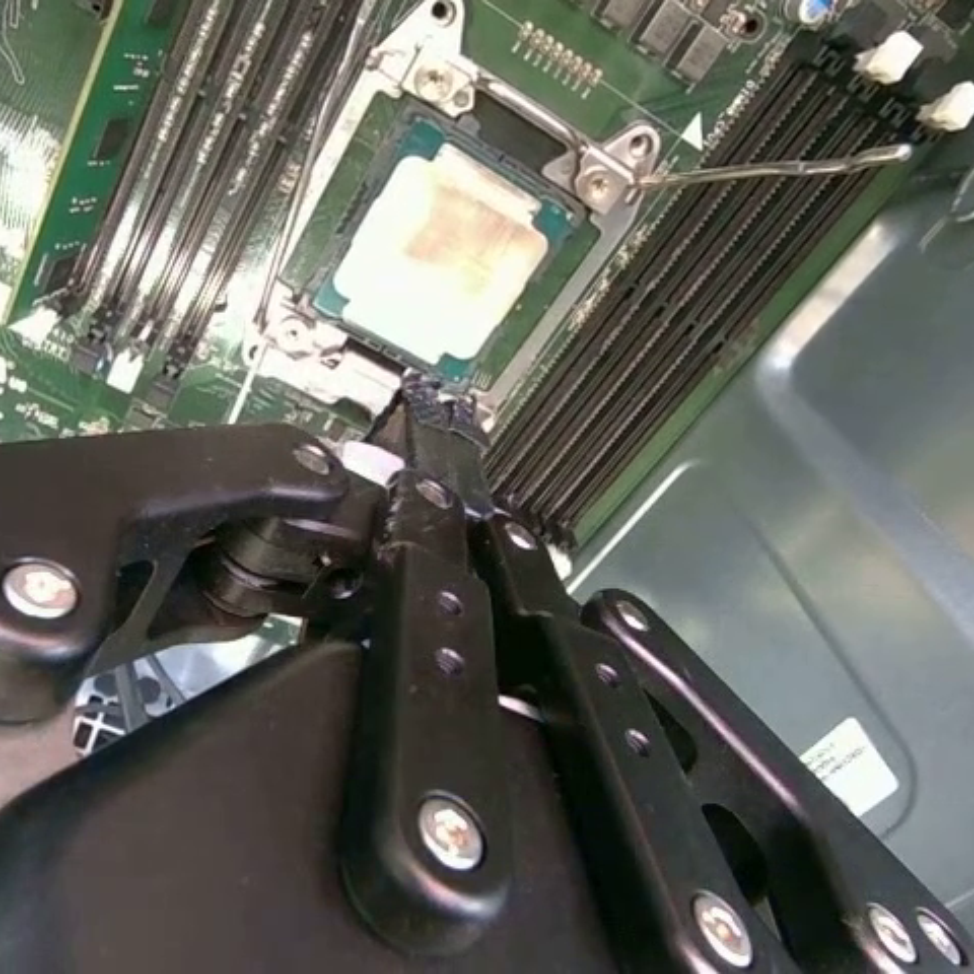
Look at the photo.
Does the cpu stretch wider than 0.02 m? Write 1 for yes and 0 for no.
1
